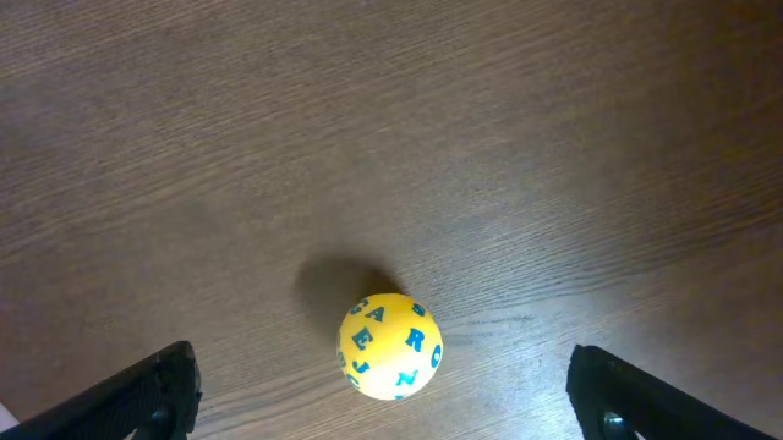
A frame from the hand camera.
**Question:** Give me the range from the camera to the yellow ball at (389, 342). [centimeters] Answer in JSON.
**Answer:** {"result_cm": 22.7}

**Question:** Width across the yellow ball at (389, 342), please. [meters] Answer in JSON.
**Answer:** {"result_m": 0.063}

